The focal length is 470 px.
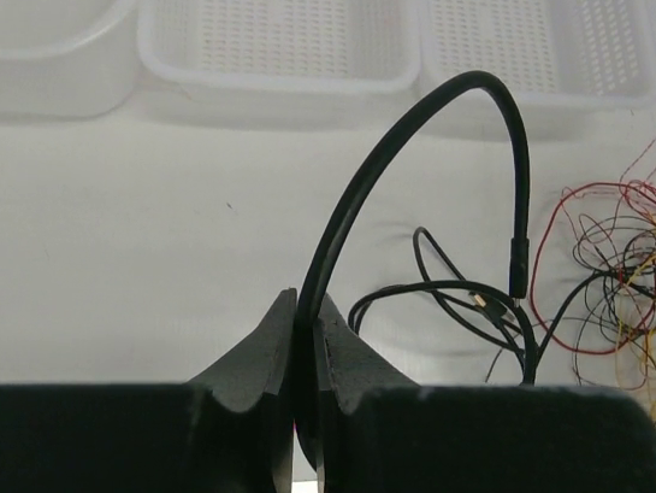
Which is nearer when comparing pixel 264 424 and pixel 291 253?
pixel 264 424

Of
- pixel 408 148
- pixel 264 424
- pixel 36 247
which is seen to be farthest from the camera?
pixel 408 148

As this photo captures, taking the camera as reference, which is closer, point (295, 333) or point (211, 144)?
point (295, 333)

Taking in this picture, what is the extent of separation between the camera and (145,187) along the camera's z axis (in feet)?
1.608

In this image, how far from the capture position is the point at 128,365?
44.4cm

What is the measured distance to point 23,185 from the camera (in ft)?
1.533

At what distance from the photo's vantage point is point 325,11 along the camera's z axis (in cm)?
58.4

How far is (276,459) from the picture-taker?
7.0 centimetres

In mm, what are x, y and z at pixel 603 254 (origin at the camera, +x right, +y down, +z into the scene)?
(321, 10, 568)

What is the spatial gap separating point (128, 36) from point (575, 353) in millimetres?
552

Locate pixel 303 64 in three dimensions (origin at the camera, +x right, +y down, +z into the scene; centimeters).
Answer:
(-3.2, -21.4, 55.9)

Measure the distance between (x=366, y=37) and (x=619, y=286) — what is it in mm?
412

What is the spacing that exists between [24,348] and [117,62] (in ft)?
0.928

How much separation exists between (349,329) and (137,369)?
0.402 m

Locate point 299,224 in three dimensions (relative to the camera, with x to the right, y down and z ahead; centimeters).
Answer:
(-3.5, -2.2, 51.0)

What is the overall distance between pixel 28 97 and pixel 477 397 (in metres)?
0.515

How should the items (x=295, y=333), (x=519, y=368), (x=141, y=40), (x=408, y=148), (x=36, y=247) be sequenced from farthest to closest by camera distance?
(x=408, y=148), (x=519, y=368), (x=36, y=247), (x=141, y=40), (x=295, y=333)

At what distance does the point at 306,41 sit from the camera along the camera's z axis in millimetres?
568

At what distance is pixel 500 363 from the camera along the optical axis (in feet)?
1.666

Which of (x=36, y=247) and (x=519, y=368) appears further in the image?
(x=519, y=368)

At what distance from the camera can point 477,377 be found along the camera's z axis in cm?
50.0

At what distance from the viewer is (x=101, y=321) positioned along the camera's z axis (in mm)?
449

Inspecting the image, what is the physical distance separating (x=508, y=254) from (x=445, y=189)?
102 millimetres
